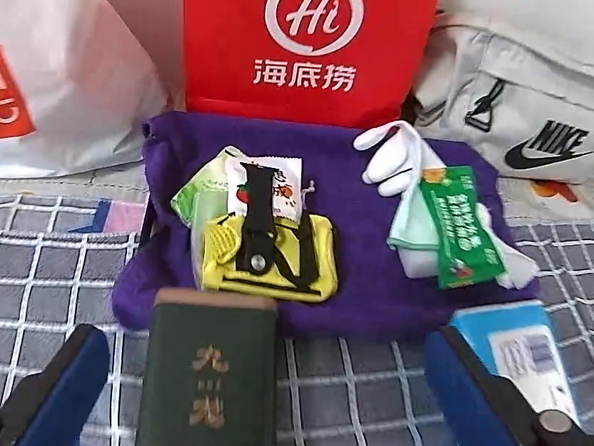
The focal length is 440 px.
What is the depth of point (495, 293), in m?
0.350
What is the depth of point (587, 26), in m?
0.474
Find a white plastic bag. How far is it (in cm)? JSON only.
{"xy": [26, 74], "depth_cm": 27.7}
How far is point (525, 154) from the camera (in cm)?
44.8
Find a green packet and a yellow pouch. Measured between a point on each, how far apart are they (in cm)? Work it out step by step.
Green packet: at (466, 251), depth ≈ 33.4 cm
Yellow pouch: at (280, 277), depth ≈ 32.6 cm
Offset across the image ≈ 15.5 cm
Depth offset = 33.4 - 32.6 = 0.8 cm
Straight-line distance = √(offset across the image² + depth offset²) = √(15.5² + 0.8²) = 15.5 cm
